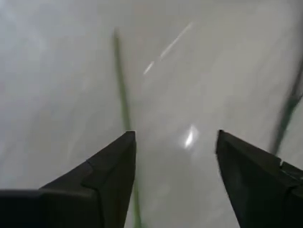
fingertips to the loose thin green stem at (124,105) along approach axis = 4 in.
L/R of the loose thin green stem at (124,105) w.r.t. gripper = Left.
